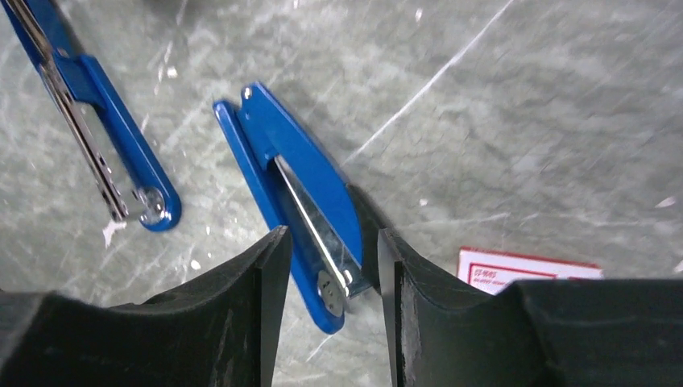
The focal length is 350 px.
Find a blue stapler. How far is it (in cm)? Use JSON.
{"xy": [76, 82], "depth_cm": 25.2}
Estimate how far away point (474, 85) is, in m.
0.194
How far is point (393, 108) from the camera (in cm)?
20.7
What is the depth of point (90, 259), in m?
0.289
